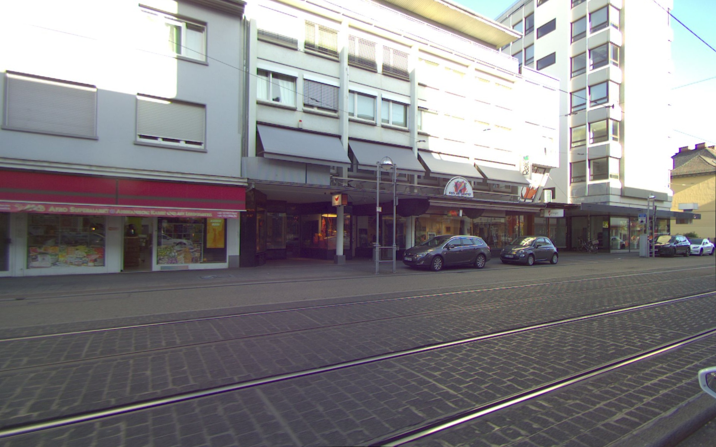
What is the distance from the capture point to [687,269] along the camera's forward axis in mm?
15106

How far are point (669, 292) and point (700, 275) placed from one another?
533 cm

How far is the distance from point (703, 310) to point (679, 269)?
33.2ft

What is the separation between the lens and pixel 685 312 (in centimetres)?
684

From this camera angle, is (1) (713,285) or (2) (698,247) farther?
(2) (698,247)

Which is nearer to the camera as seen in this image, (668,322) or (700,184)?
(668,322)

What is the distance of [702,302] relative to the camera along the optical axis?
769 cm

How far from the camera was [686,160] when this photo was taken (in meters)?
47.5

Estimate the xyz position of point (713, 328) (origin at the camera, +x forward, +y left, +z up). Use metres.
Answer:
(5.61, -5.40, -1.51)

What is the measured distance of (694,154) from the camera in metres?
56.3

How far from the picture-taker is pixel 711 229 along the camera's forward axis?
4448 cm

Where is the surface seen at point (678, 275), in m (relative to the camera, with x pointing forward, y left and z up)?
(12.86, -11.15, -1.67)

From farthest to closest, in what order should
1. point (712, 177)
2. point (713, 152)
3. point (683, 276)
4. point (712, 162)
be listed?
1. point (713, 152)
2. point (712, 162)
3. point (712, 177)
4. point (683, 276)

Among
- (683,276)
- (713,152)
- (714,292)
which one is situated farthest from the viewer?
(713,152)

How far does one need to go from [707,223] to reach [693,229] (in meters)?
1.51

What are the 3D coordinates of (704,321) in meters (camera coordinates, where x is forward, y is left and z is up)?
(6.06, -5.67, -1.51)

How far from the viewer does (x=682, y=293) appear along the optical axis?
9022 millimetres

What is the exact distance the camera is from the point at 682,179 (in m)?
46.6

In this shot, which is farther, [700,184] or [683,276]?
[700,184]

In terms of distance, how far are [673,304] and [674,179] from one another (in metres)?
52.7

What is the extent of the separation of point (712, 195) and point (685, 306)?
5193cm

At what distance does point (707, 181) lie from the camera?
4481 centimetres

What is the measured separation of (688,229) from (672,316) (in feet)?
174
